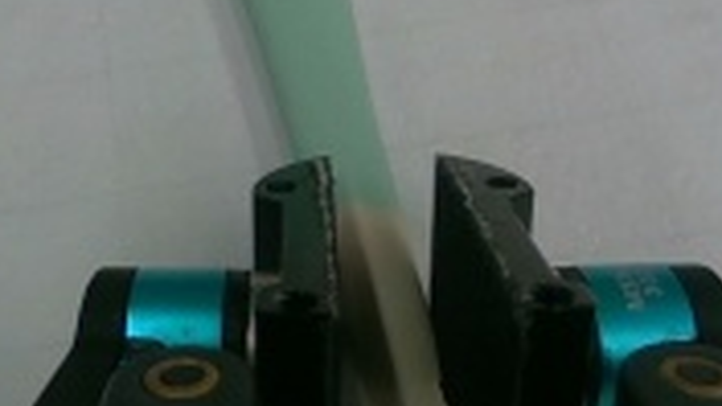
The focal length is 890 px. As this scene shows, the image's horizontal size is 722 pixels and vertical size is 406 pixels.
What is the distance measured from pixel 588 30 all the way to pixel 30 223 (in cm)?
8.1

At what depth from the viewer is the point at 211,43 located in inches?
4.93

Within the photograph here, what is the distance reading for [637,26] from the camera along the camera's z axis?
131 millimetres

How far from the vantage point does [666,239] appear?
0.115 meters

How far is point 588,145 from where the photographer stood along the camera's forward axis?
121mm

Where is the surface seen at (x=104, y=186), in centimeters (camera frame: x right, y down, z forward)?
(-3.3, -0.2, 11.3)

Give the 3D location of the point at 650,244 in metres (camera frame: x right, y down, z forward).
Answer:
(0.036, 0.005, 0.114)

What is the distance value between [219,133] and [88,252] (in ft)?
0.077

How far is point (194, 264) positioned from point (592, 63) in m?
0.062

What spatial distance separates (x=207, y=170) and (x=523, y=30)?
50 millimetres

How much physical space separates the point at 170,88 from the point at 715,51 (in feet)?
0.252

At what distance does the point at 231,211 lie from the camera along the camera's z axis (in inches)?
4.43

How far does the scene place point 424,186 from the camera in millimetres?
110

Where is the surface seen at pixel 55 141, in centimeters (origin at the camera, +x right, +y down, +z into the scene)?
(-4.1, -0.8, 11.6)

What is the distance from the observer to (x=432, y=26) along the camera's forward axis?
0.128m

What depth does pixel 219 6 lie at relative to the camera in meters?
0.128

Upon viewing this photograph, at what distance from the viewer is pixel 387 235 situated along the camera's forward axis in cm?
10.3

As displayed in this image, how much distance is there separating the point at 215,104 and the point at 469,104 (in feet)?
0.113
